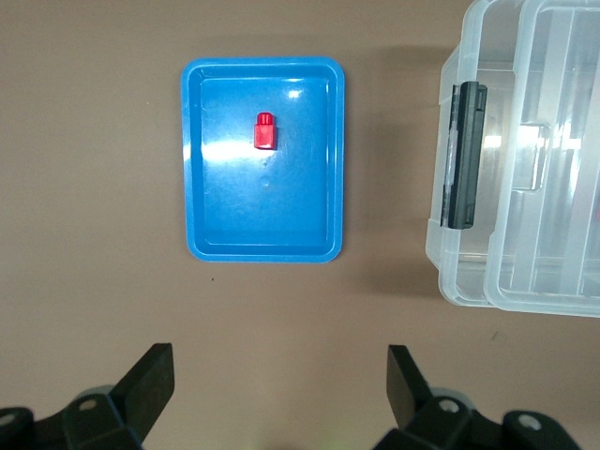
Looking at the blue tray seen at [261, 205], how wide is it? It measures about 0.265 m.
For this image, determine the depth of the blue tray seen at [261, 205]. About 0.637 m from the camera.
